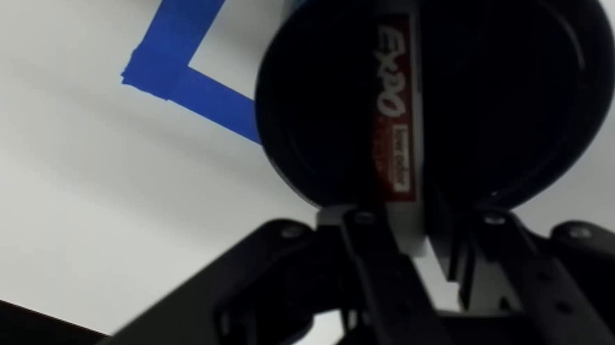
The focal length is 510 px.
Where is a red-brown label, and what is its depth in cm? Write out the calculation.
Location: (394, 125)
Edges: (390, 14), (395, 201)
Apparent span = sqrt((395 - 390)^2 + (201 - 14)^2) = 187 px
True span ≈ 6.1 cm
Distance = focal length * true span / apparent span = 510 * 6.1 / 187 = 16.6 cm
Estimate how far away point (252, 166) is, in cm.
28.7
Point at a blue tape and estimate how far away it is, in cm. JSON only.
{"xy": [159, 73], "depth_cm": 25.0}
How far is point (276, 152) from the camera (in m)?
0.163
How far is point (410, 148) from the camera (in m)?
0.163
